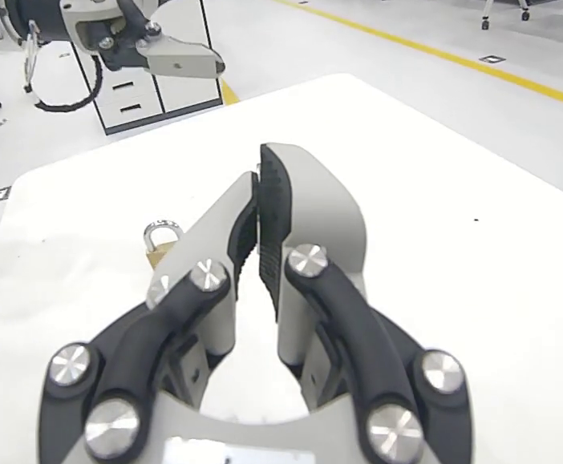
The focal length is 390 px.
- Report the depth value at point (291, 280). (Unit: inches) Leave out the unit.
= 3.5
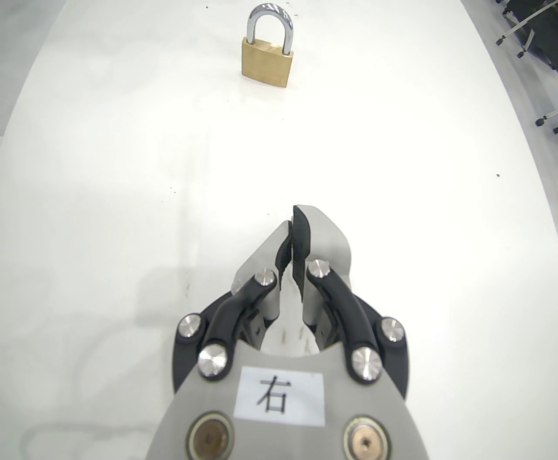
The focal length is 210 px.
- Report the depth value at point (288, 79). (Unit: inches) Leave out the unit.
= 8.1
